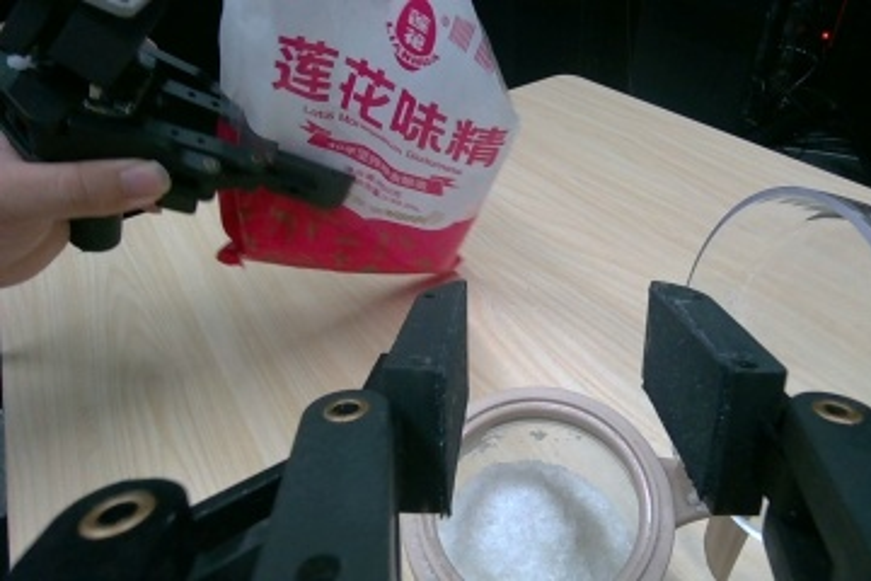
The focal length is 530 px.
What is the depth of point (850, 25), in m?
1.634
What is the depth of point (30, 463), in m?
0.274
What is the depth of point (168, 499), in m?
0.056
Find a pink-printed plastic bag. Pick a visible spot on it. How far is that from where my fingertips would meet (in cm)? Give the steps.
Where the fingertips would meet: at (553, 320), depth: about 11.2 cm
Pink-printed plastic bag: at (361, 78), depth: about 24.2 cm
Forward = object depth - fingertip depth = 24.2 - 11.2 = 13.0 cm
Right of the fingertips: about -7.8 cm
Down from the fingertips: about -10.4 cm
Total distance = sqrt(forward^2 + right^2 + down^2) = sqrt(13.0^2 + (-7.8)^2 + (-10.4)^2) = 18.4 cm
